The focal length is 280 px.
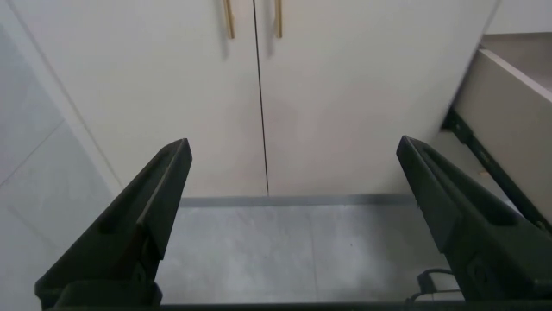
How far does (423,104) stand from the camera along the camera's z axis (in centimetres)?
61.3

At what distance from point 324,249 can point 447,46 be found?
0.59m

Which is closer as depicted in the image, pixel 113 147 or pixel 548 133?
pixel 548 133

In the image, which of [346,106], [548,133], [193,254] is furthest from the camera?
[193,254]

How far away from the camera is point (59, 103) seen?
585 millimetres

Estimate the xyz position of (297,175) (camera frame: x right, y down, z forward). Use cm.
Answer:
(6.0, 4.6, 77.0)

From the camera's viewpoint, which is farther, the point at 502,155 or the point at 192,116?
the point at 192,116

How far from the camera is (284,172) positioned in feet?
2.49

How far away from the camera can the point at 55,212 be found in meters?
0.58

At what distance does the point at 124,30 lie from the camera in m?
0.49

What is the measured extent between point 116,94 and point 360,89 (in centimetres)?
50.5

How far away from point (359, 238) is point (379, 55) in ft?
1.77

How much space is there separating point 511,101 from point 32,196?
881mm

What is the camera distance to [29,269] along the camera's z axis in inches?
20.42

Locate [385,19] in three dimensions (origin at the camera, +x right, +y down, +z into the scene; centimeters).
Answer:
(19.2, -24.3, 48.8)

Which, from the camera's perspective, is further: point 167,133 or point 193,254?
point 193,254

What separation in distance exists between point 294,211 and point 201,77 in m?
0.54

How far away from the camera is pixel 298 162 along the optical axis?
734mm

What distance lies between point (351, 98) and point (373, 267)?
0.48 metres

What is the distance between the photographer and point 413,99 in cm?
60.4

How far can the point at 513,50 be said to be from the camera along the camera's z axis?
536 millimetres

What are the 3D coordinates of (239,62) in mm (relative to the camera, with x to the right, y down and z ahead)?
(-69, -184, 538)

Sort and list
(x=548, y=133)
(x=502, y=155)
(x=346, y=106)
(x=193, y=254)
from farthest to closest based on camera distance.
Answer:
(x=193, y=254) > (x=346, y=106) > (x=502, y=155) > (x=548, y=133)
